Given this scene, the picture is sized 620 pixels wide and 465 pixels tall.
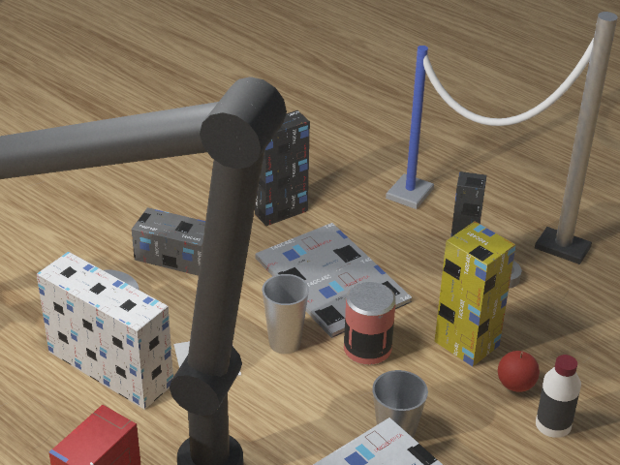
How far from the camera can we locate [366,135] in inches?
91.88

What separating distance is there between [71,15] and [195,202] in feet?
2.426

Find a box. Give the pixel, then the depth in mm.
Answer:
[474,293], 1774 mm

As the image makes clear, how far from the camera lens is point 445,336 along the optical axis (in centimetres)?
187.0

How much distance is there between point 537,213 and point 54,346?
871 mm

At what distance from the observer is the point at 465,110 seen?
6.636ft

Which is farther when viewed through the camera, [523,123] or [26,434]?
[523,123]

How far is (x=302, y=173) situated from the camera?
2.086m

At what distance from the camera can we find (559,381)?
1.691 m

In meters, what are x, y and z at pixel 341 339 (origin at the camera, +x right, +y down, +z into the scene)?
(0.049, 0.166, 1.896)

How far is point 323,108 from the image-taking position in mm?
2404

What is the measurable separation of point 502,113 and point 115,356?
1.014 metres

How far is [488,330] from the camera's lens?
72.25 inches

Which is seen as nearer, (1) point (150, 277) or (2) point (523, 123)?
(1) point (150, 277)

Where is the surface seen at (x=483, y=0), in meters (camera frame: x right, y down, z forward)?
(0.393, -0.525, 2.762)

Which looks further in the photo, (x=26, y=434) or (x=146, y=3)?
(x=146, y=3)

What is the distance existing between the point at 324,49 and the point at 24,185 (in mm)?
732

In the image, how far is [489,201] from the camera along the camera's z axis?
85.81 inches
